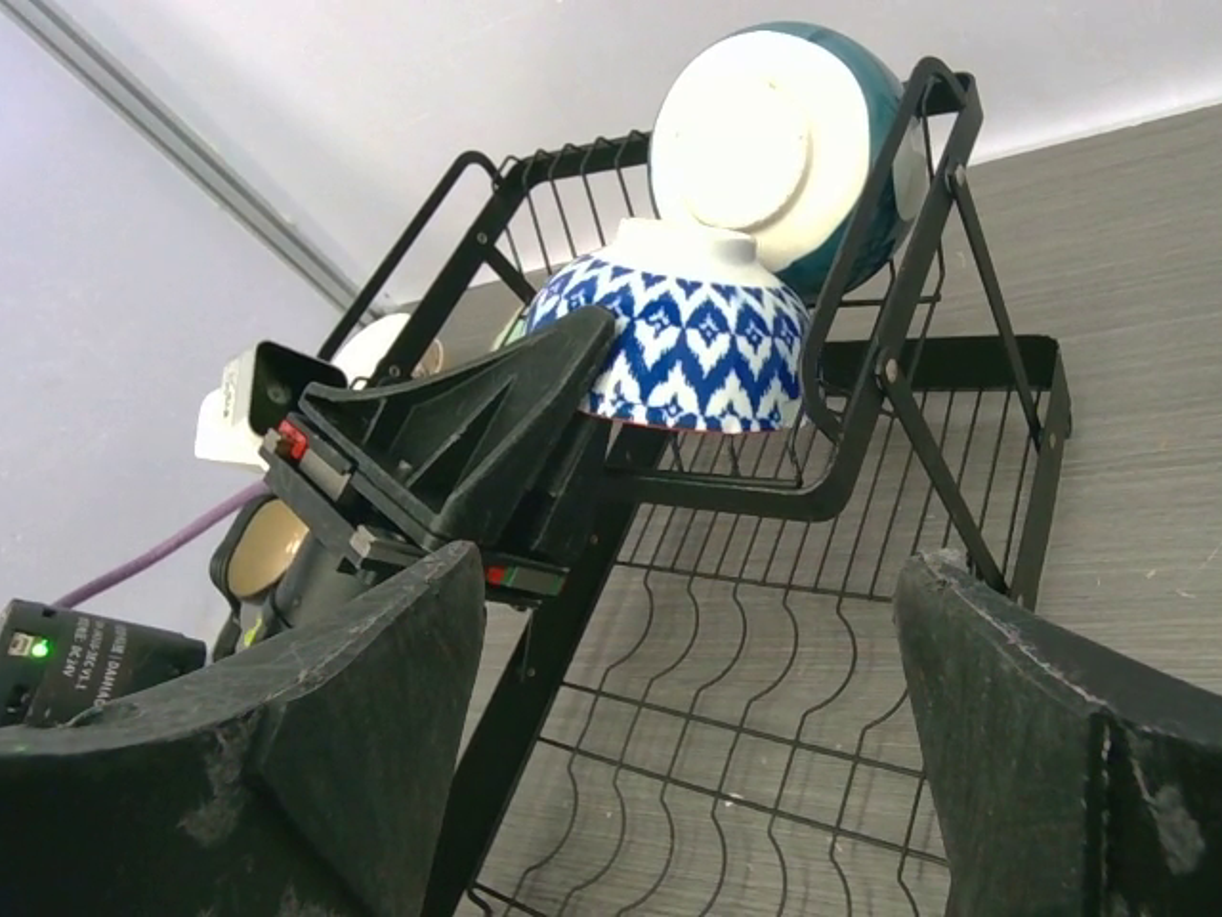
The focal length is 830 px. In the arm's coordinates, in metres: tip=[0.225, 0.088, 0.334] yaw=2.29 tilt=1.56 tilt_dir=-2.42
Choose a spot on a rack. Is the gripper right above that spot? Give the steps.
Rack: at (688, 774)
Spot straight below the gripper: (1017, 907)
Offset right in the picture: about -0.161 m
Offset up in the picture: about 0.081 m
Picture right, in the arm's axes = (cos(yaw), sin(yaw)) = (cos(2.29), sin(2.29)) = (-0.659, 0.752)
Picture up, in the arm's axes = (-sin(yaw), cos(yaw)) = (-0.752, -0.659)
Move = offset right * picture right + offset up * picture up = -0.161 * (-0.659, 0.752) + 0.081 * (-0.752, -0.659) = (0.045, -0.174) m
Goal = tip + move = (0.225, 0.088) + (0.045, -0.174) = (0.270, -0.086) m
Length of the move = sqrt(0.045^2 + (-0.174)^2) = 0.180 m
Lined up (within 0.02 m)? 0.180 >= 0.02, so no
